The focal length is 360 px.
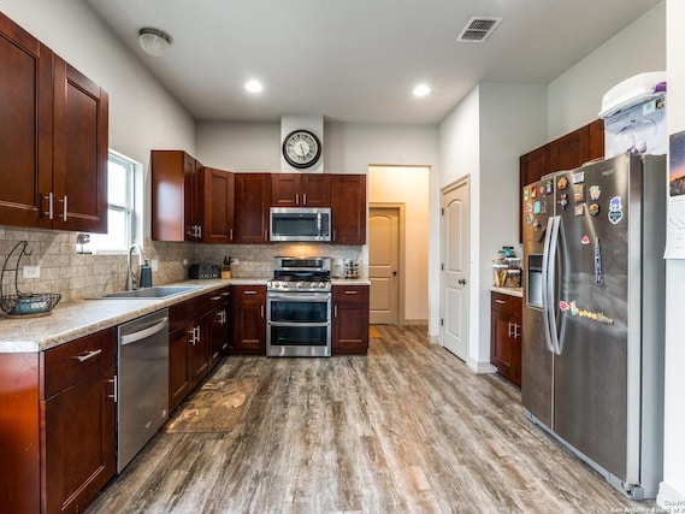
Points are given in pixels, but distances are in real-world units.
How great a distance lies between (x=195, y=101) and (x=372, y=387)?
3742mm

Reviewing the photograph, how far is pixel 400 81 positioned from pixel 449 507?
3.62m

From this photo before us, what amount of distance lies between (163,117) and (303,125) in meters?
1.69

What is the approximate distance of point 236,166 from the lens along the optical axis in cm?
490

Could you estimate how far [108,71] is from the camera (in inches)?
110

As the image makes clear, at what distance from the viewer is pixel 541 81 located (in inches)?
151

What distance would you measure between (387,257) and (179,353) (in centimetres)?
427

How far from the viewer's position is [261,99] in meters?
4.17

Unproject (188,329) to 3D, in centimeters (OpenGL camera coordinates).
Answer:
(-125, -58, -288)

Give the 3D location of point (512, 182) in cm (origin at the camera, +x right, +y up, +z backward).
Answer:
(176, 78, -385)

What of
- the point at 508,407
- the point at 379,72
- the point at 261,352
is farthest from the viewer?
the point at 261,352

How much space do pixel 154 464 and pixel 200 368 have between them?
1.16 m

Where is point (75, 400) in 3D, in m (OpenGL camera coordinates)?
(-1.16, -0.62, -1.52)

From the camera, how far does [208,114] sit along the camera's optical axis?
15.2ft

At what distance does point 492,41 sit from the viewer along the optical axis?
3.08 meters

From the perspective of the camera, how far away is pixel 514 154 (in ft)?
12.7

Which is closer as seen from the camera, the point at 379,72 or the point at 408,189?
the point at 379,72

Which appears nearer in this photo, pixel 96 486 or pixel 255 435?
pixel 96 486

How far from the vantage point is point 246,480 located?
76.1 inches

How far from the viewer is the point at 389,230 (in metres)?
6.39

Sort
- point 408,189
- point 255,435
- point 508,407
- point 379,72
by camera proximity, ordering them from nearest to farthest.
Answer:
point 255,435, point 508,407, point 379,72, point 408,189

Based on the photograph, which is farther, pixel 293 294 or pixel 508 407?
pixel 293 294

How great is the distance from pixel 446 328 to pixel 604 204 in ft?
9.84
